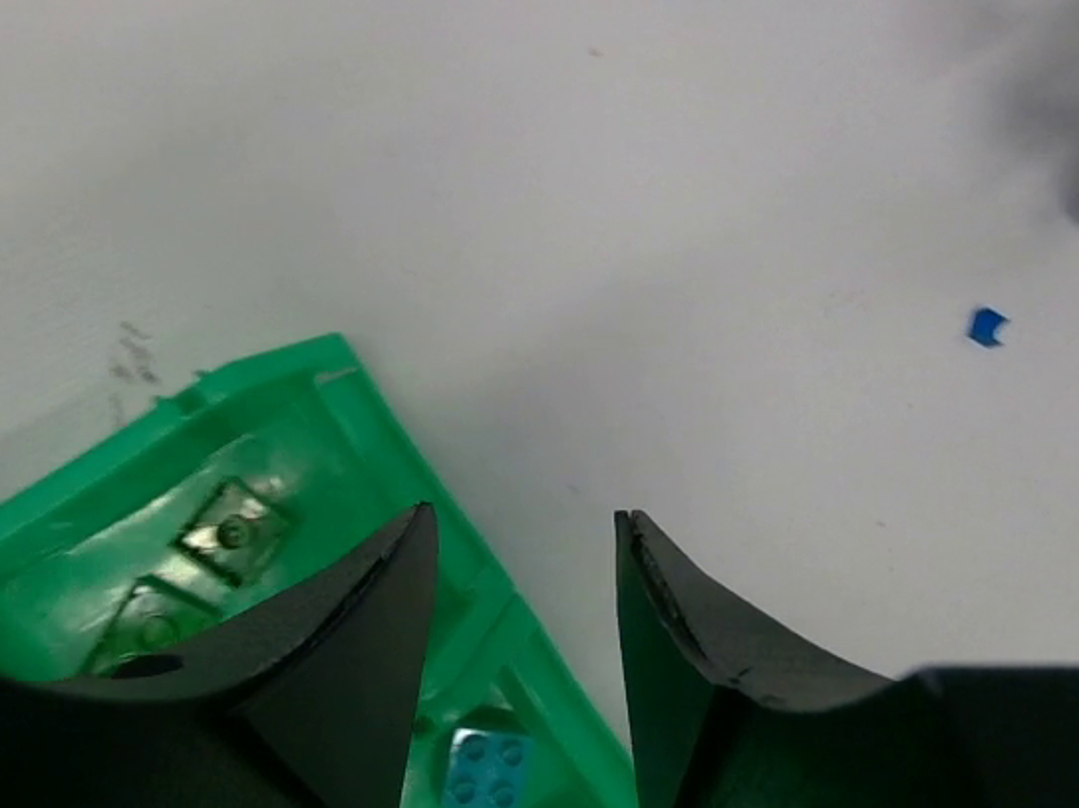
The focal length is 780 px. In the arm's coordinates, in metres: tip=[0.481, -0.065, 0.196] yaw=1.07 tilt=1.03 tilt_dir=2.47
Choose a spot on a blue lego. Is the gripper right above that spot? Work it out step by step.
Blue lego: pixel (487, 759)
Where the gripper would land: (422, 526)
Offset right in the picture: about 0.027 m
Offset up in the picture: about -0.090 m
Picture right, in the arm's axes = (cos(yaw), sin(yaw)) = (cos(1.07), sin(1.07)) = (0.480, 0.877)
Picture up, in the arm's axes = (-sin(yaw), cos(yaw)) = (-0.877, 0.480)
Move = offset right * picture right + offset up * picture up = 0.027 * (0.480, 0.877) + (-0.090) * (-0.877, 0.480) = (0.092, -0.020) m
Goal = tip + move = (0.481, -0.065) + (0.092, -0.020) = (0.573, -0.085) m
Length of the move = sqrt(0.092^2 + (-0.020)^2) = 0.094 m
Lined up (within 0.02 m)? 0.094 >= 0.02, so no
